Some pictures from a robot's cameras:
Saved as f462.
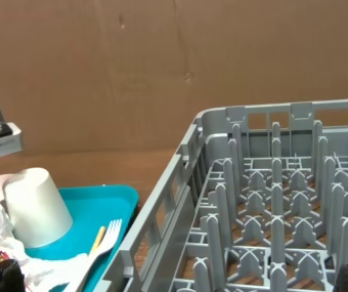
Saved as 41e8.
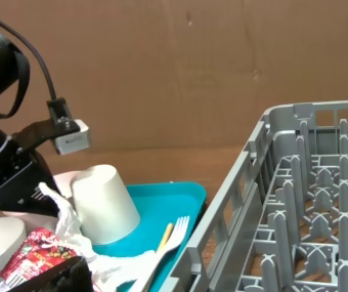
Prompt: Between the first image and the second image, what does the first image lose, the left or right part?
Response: left

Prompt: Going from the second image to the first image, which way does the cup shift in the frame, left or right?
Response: left

